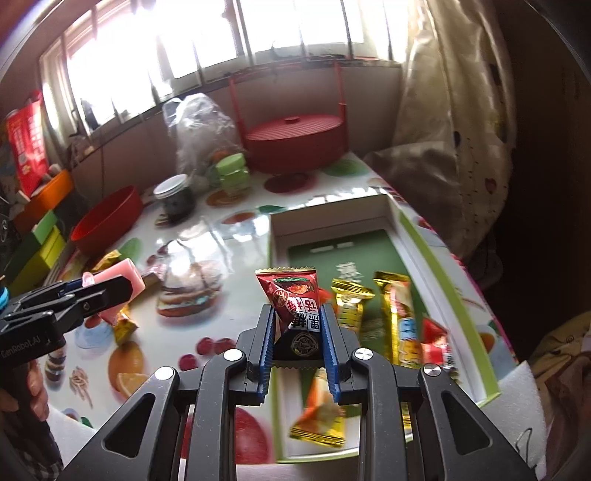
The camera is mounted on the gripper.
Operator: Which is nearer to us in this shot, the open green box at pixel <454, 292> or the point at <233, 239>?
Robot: open green box at pixel <454, 292>
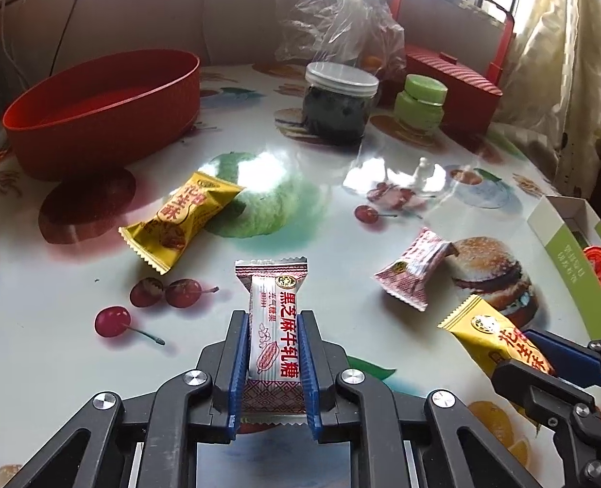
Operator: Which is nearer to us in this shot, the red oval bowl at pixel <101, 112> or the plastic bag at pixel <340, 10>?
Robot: red oval bowl
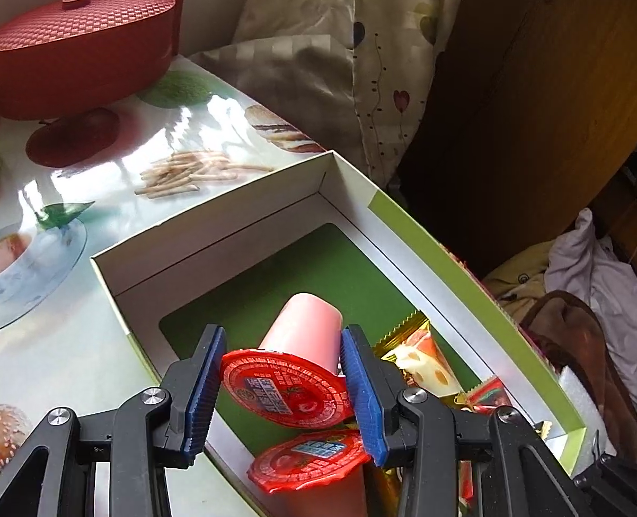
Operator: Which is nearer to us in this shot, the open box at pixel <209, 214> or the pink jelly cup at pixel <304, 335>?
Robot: pink jelly cup
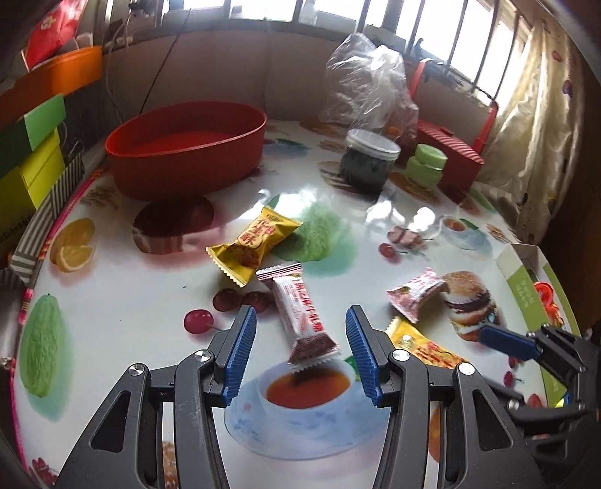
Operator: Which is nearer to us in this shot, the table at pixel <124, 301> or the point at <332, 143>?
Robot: table at pixel <124, 301>
